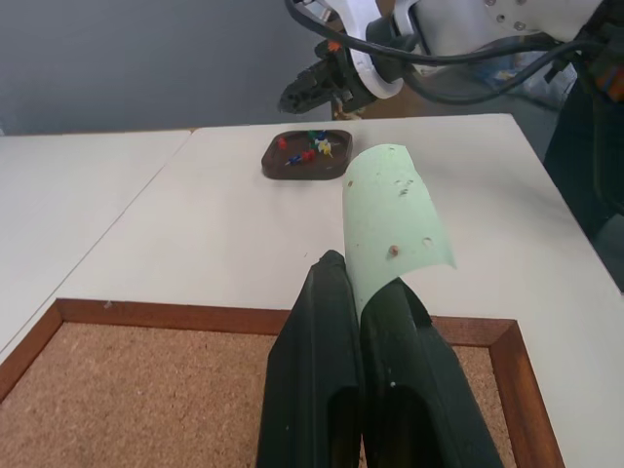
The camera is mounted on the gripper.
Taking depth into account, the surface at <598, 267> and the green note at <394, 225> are 26 centimetres apart.
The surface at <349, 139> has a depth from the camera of 42 centimetres.
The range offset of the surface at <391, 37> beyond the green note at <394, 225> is 20 centimetres.
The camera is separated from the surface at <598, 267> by 26 centimetres.
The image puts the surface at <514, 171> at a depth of 37 centimetres.
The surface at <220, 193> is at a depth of 40 centimetres.
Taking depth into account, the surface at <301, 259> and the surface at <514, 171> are 23 centimetres apart.
